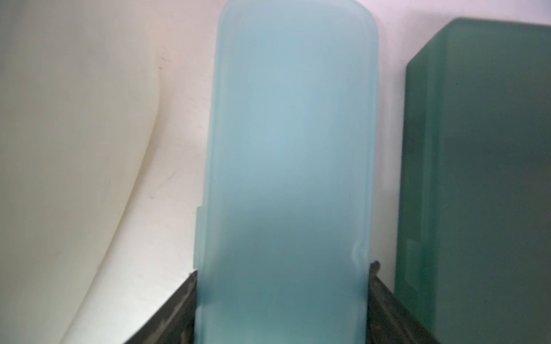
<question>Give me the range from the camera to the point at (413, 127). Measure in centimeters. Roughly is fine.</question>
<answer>~9cm</answer>
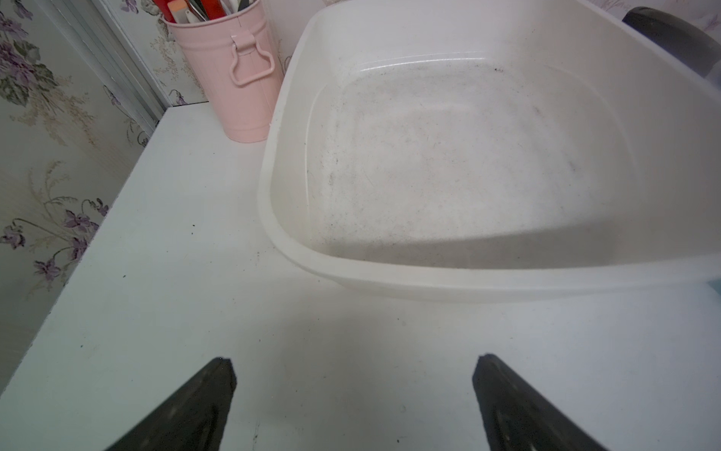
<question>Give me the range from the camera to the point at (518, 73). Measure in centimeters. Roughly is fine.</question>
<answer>~32cm</answer>
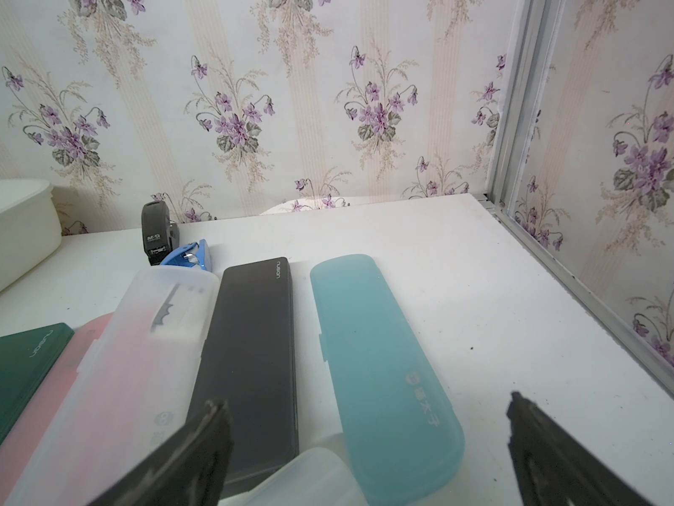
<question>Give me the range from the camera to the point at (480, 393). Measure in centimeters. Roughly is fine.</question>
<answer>~20cm</answer>
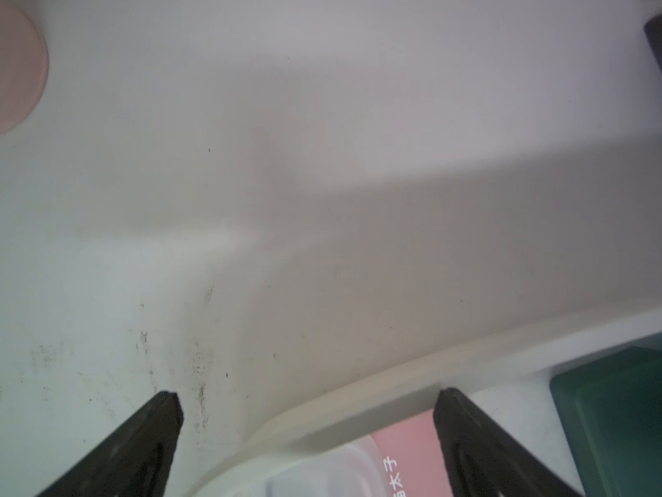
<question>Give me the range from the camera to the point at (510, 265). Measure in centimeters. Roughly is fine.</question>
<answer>~19cm</answer>
